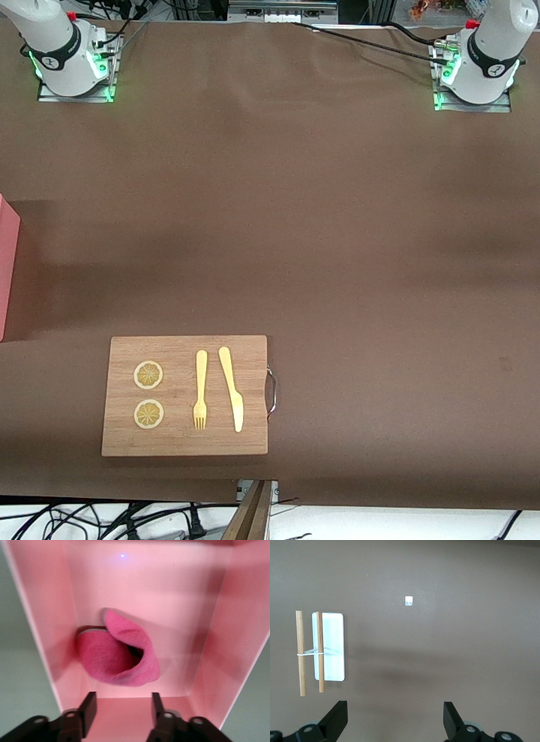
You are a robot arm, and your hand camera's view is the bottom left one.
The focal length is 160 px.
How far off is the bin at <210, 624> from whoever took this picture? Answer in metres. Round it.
0.27 m.
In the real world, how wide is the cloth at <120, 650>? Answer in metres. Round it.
0.10 m.
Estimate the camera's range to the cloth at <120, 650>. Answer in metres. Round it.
0.25 m.
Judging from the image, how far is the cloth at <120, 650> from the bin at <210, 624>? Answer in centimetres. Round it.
16 cm.
